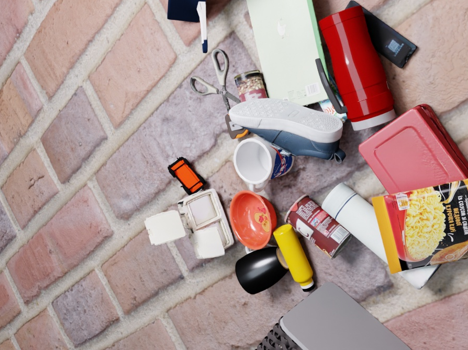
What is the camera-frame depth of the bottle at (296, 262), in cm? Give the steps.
Opposite edges: (280, 226), (310, 290)
Real span across the line of sight ~ 14.7 cm
Span in pixels = sqrt((310 - 280)**2 + (290 - 226)**2) = 71 px
Focal length ~ 480 px
Depth = focal length * real span / span in pixels = 480 * 14.7 / 71 = 99.4 cm
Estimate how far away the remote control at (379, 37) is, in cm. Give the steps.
Opposite edges: (346, 7), (412, 55)
Real span across the line of sight ~ 14.3 cm
Span in pixels = sqrt((412 - 346)**2 + (55 - 7)**2) = 82 px
Depth = focal length * real span / span in pixels = 480 * 14.3 / 82 = 83.7 cm
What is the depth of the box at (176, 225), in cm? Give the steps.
Opposite edges: (151, 243), (226, 216)
Real span across the line of sight ~ 17.2 cm
Span in pixels = sqrt((226 - 151)**2 + (243 - 216)**2) = 80 px
Depth = focal length * real span / span in pixels = 480 * 17.2 / 80 = 103.2 cm
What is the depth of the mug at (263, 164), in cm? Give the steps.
Opposite edges: (248, 188), (293, 156)
Real span across the line of sight ~ 11.2 cm
Span in pixels = sqrt((293 - 248)**2 + (188 - 156)**2) = 55 px
Depth = focal length * real span / span in pixels = 480 * 11.2 / 55 = 97.7 cm
